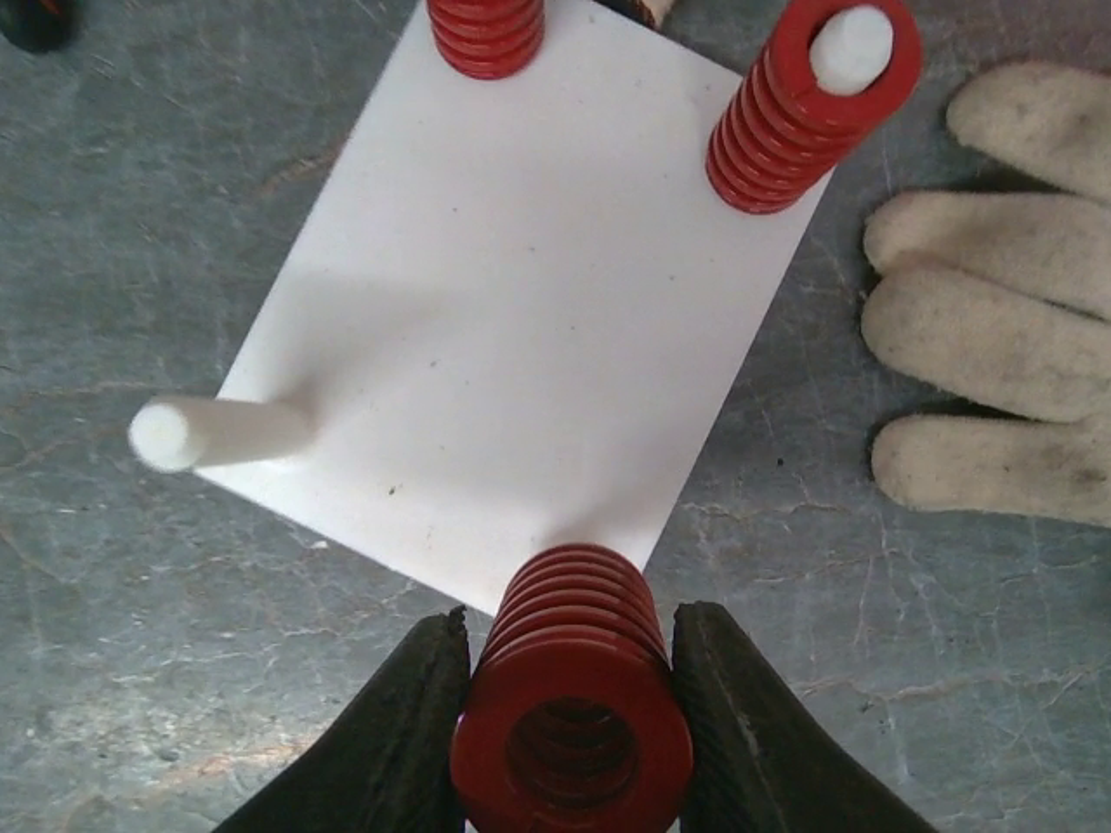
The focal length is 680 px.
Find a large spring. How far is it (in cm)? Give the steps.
Pixel: (573, 738)
Edge pixels: (471, 688), (669, 688)
Span in pixels = 669 - 471 = 198 px
Actual span: about 2.4 cm
Depth = focal length * actual span / span in pixels = 680 * 2.4 / 198 = 8.2 cm
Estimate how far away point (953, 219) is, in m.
0.184
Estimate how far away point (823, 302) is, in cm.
19.4
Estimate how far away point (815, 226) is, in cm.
19.5
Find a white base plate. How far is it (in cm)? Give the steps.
Pixel: (518, 302)
Edge pixels: (318, 201), (723, 397)
Span in pixels = sqrt((723 - 318)^2 + (397 - 201)^2) = 450 px
Actual span: about 12.1 cm
Depth = focal length * actual span / span in pixels = 680 * 12.1 / 450 = 18.3 cm
